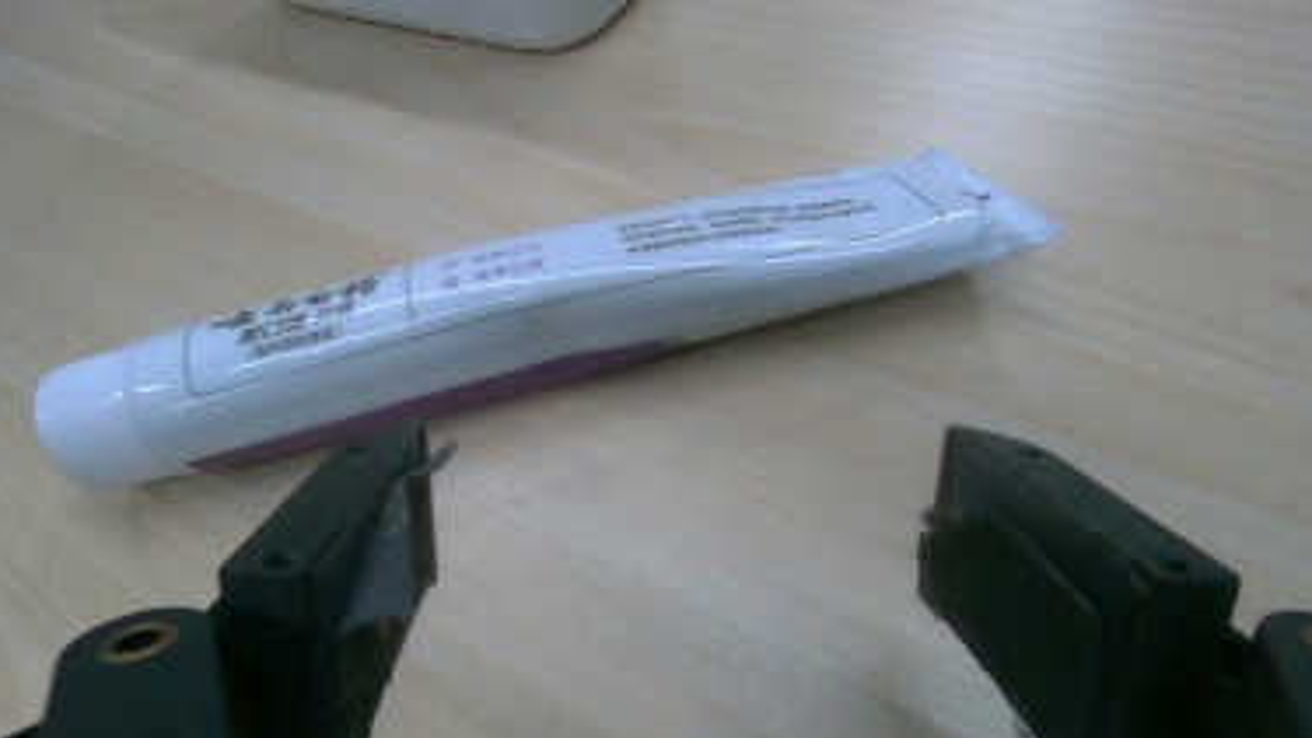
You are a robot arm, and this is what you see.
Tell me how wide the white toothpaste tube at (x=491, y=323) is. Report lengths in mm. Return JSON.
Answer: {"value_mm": 30}
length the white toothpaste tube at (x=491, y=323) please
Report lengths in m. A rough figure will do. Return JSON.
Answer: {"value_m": 0.20}
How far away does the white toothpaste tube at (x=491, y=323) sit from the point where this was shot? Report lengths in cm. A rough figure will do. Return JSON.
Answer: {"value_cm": 14}
